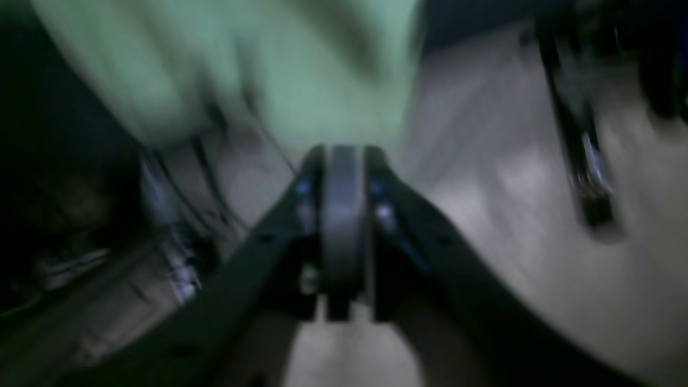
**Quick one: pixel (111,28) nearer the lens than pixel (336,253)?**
No

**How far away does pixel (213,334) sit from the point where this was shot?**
The estimated depth of pixel (213,334) from the camera is 0.059 metres.

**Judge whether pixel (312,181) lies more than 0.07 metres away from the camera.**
Yes

